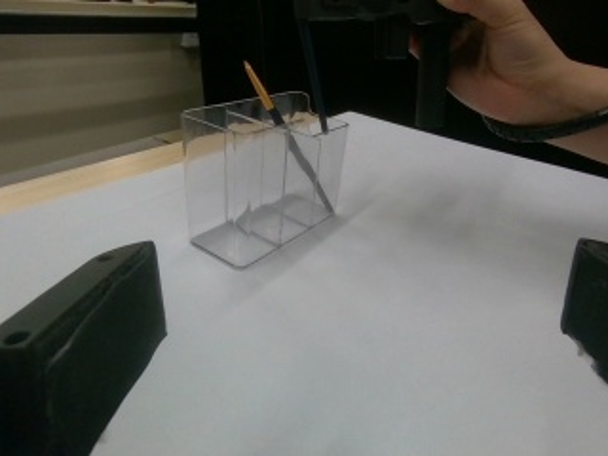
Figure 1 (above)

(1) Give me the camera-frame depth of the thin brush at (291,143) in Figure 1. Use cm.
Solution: about 28.7 cm
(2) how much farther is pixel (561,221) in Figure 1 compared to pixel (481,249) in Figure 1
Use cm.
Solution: about 5.9 cm
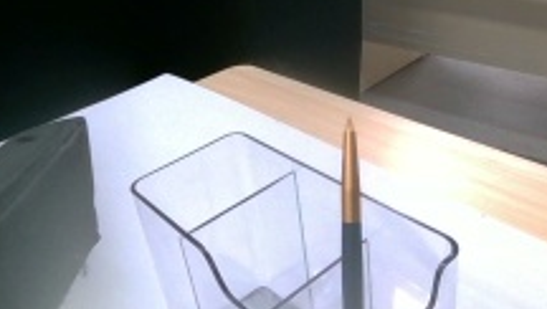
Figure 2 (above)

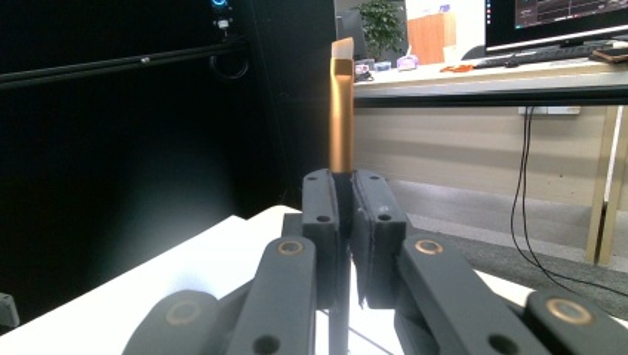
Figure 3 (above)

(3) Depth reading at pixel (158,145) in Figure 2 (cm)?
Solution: about 48.1 cm
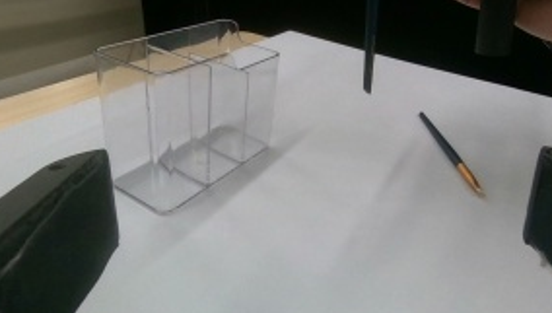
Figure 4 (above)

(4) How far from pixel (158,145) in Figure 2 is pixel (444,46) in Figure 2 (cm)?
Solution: about 129.6 cm
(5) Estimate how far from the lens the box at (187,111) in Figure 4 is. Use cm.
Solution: about 26.2 cm
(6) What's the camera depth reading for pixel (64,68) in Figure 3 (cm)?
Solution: about 103.7 cm
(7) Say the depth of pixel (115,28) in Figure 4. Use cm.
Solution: about 170.5 cm
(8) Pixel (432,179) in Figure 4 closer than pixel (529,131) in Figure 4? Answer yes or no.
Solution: yes
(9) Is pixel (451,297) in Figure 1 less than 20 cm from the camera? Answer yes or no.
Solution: no
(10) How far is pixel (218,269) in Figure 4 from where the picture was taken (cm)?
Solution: about 25.1 cm
